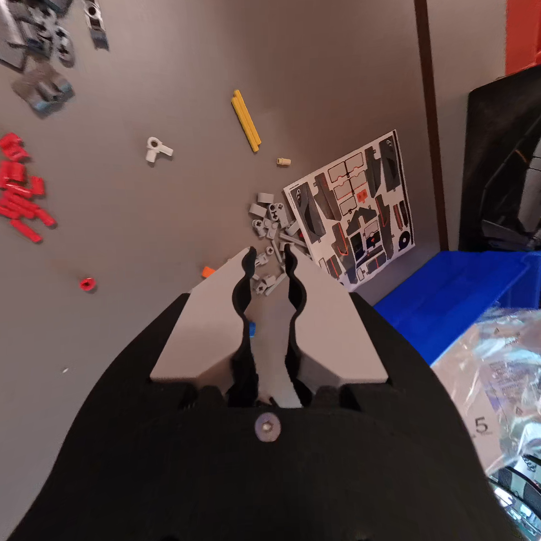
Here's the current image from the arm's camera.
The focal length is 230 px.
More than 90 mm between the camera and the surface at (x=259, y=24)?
yes
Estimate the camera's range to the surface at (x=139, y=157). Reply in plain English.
Maybe 159 mm.
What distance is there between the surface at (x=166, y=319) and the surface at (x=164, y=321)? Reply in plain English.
Close to 1 mm.
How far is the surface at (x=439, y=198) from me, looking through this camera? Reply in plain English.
About 317 mm from the camera.
